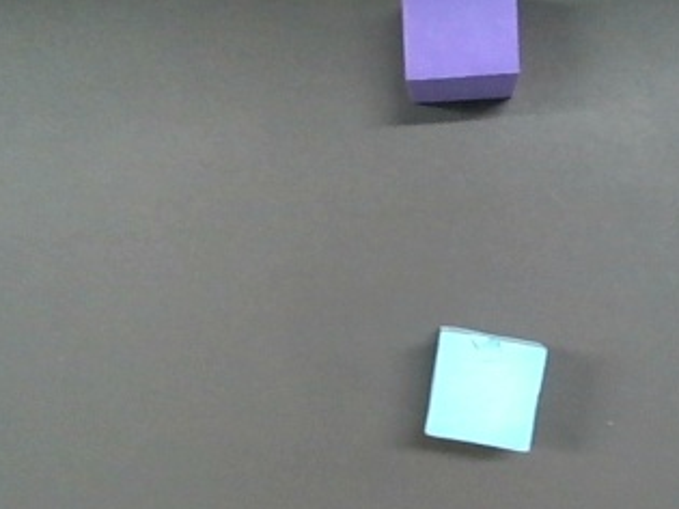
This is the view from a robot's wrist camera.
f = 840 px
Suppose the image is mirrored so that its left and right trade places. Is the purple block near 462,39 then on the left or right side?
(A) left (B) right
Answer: (A) left
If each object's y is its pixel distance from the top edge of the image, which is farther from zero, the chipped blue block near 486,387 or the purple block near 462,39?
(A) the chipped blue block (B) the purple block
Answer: (A) the chipped blue block
